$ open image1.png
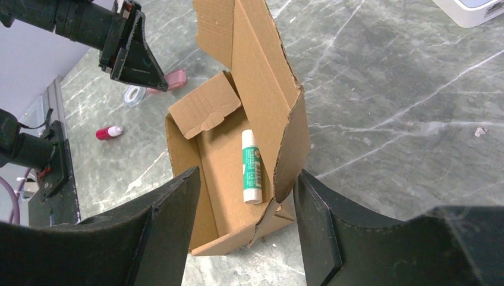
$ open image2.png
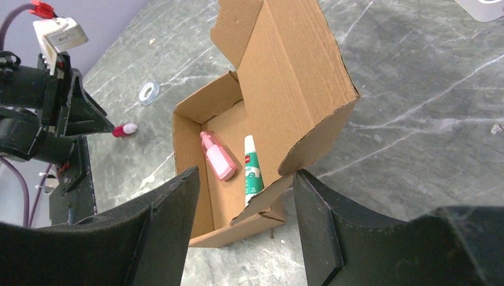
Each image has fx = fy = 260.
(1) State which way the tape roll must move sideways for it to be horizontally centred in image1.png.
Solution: right
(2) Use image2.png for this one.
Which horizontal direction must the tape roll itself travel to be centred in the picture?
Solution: right
